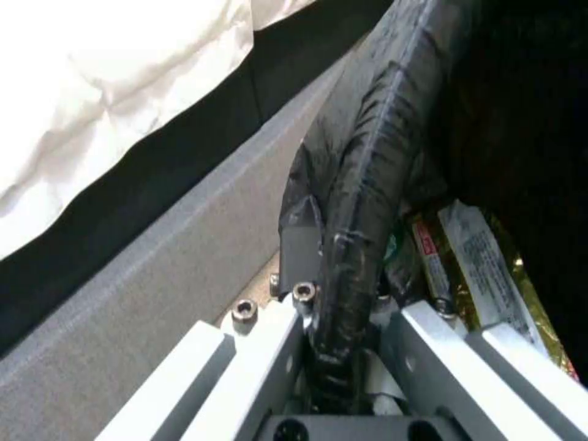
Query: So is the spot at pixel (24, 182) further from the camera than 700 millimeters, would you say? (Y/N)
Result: N
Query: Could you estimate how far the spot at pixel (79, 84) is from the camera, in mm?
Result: 286 millimeters
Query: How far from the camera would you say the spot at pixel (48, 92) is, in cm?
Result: 27 centimeters
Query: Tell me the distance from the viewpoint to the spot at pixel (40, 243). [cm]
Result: 31 centimeters
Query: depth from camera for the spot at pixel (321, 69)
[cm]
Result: 70 centimeters
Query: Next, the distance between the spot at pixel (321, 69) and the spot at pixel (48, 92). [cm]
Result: 55 centimeters
